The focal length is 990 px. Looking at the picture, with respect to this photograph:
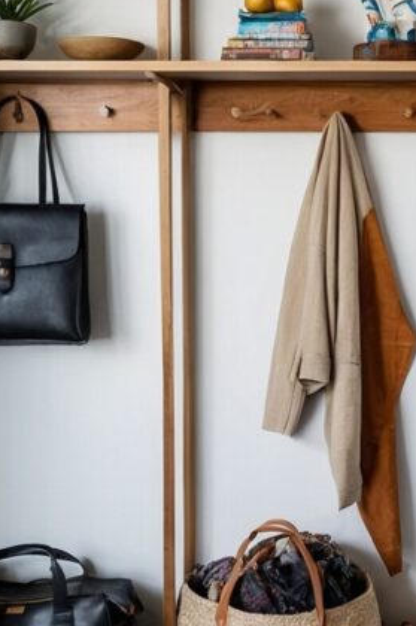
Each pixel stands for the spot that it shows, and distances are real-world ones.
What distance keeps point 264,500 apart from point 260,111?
0.92 m

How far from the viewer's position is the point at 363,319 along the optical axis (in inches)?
90.3

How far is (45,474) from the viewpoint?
248 centimetres

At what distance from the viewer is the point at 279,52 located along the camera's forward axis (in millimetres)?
2053

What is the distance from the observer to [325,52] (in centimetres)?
225

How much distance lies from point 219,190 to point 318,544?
0.83 metres

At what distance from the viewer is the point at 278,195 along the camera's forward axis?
7.60ft

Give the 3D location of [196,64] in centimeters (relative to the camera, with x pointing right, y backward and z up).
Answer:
(-3, -199, 51)

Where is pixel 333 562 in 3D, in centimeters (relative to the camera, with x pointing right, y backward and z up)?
(28, -225, -54)

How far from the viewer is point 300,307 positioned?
2.27m

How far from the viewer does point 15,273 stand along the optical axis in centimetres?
222

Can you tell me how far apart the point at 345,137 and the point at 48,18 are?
2.50 feet

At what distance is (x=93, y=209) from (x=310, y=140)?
0.54 meters

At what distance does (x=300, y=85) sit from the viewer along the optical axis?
2237 mm

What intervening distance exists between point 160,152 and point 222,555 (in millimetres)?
969

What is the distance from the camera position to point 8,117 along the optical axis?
2.35 metres

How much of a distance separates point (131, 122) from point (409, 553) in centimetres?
121

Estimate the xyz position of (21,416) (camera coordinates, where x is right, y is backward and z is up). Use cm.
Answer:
(-44, -246, -24)
